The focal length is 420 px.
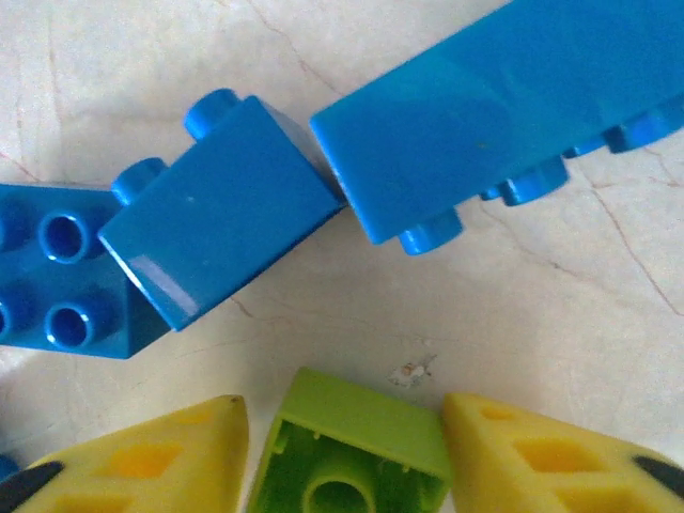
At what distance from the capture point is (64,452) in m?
0.067

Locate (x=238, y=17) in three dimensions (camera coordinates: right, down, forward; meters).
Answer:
(-0.020, -0.048, 0.083)

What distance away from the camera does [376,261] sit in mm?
89

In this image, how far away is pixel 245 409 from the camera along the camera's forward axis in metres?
0.091

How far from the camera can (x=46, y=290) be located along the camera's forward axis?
0.253ft

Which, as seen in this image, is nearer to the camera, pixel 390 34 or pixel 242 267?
pixel 242 267

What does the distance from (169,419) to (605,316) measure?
0.289ft

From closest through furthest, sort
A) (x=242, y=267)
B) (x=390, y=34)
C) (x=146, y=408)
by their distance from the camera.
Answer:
(x=242, y=267) < (x=390, y=34) < (x=146, y=408)

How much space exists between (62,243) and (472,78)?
71 millimetres

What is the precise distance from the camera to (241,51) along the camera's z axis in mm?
85

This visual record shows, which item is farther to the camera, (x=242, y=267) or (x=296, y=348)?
(x=296, y=348)

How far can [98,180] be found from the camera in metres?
0.093

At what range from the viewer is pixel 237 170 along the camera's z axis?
5.7cm

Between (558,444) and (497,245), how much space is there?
0.122ft

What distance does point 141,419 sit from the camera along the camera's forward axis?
10.2cm

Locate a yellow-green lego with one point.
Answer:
(347, 449)

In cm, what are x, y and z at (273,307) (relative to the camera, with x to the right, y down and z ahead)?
(-1.4, 1.1, 9.3)

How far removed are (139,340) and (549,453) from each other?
0.254 ft
